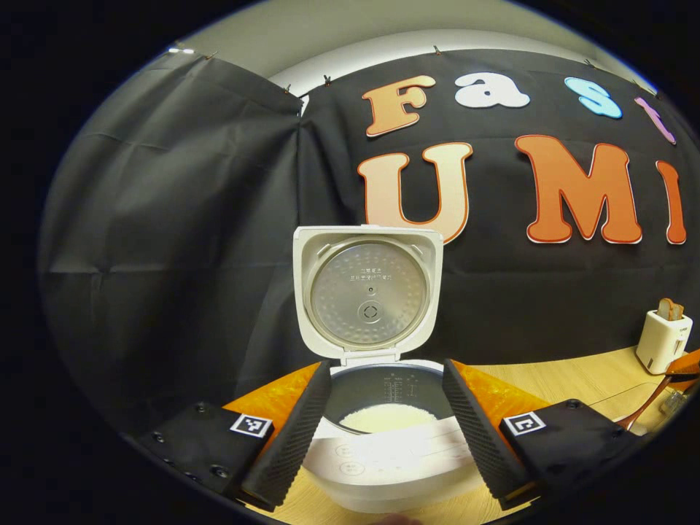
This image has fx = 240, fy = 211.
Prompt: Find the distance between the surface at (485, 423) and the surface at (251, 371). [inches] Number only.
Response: 28.6

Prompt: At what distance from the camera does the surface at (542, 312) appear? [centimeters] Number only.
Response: 41.5

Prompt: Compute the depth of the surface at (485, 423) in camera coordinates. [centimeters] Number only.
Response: 6.0

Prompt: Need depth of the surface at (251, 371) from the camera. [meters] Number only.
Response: 0.606

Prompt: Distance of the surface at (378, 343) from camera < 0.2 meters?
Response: No

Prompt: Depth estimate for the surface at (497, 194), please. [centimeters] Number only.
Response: 44.0

